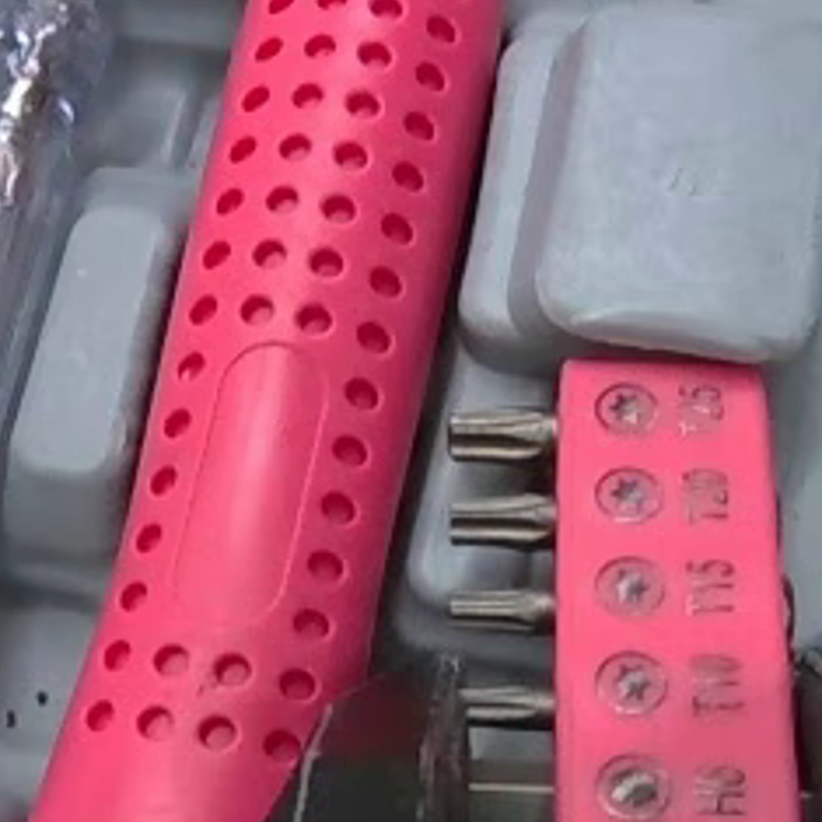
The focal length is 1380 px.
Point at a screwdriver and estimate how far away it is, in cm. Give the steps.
Position in the image: (316, 274)
Endpoints: (168, 333), (421, 401)
Apparent size = √((421 - 168)² + (401 - 333)²) = 262 px
True size ≈ 2.1 cm
Depth = focal length · true size / apparent size = 1380 · 2.1 / 262 = 11.1 cm
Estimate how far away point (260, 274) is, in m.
0.106
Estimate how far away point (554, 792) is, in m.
0.096
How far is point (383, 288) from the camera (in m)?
0.110
